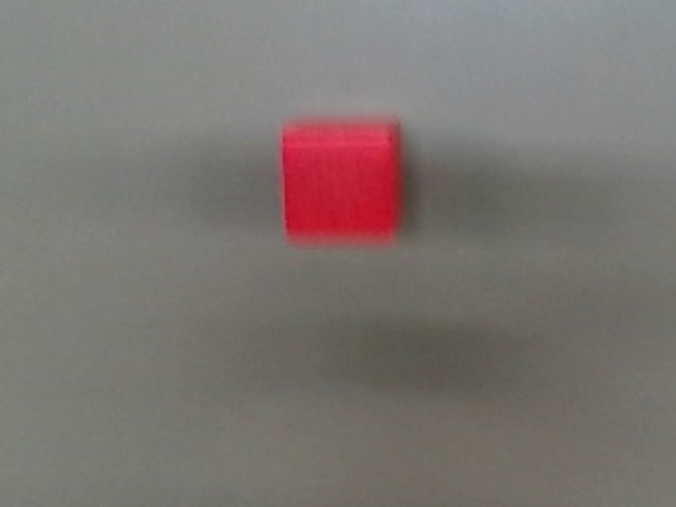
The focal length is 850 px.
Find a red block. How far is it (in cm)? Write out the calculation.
Location: (342, 164)
Opposite edges: (283, 181), (401, 181)
Span in pixels = 401 - 283 = 118 px
Physical span: about 5.1 cm
Depth = focal length * physical span / span in pixels = 850 * 5.1 / 118 = 36.7 cm
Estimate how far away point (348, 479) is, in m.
0.444
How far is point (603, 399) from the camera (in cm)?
42.8
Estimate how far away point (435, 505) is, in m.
0.445
